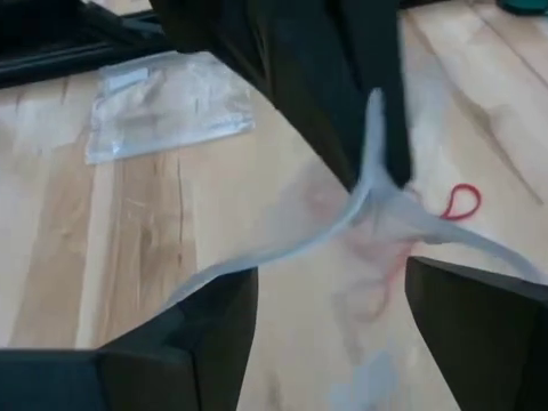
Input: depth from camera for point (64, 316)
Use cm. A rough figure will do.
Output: 27 cm
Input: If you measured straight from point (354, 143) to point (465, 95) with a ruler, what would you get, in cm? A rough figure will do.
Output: 34 cm
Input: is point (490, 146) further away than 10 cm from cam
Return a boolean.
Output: True
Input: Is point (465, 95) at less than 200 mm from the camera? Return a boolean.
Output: False
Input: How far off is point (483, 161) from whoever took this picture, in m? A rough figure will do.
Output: 0.30 m
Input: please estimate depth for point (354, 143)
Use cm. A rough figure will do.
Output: 7 cm
